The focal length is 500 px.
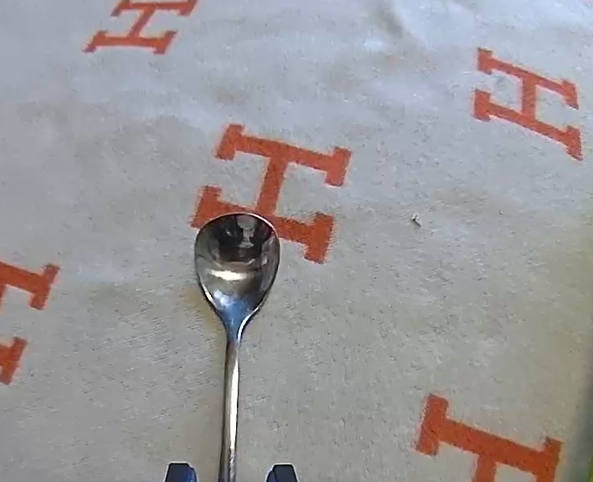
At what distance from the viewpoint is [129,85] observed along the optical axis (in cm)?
18.1

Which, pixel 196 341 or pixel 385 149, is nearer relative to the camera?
pixel 196 341

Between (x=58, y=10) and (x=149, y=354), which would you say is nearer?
(x=149, y=354)

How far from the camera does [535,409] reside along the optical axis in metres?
0.119

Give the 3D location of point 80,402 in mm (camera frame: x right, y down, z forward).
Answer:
(-62, 45, 127)

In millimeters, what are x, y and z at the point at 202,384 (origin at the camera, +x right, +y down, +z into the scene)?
(-25, 38, 127)

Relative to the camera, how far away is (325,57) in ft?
0.585

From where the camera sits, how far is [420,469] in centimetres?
11.4

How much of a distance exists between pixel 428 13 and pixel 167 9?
11.0 centimetres

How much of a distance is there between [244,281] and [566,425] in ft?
0.325

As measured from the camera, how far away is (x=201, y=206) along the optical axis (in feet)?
0.498

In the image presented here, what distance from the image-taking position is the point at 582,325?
0.422ft

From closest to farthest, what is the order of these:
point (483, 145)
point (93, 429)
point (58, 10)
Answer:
point (93, 429) → point (483, 145) → point (58, 10)

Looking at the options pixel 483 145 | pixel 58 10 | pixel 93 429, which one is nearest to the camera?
pixel 93 429

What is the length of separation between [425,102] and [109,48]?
0.129 metres

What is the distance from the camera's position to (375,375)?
126mm

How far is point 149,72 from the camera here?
182 mm

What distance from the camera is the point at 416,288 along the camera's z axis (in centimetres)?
13.6

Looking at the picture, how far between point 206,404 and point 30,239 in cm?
8.6

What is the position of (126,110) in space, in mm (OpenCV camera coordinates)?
(-61, -51, 174)

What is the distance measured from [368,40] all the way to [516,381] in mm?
132

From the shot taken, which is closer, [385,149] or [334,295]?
[334,295]

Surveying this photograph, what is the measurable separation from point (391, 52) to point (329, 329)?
0.110m
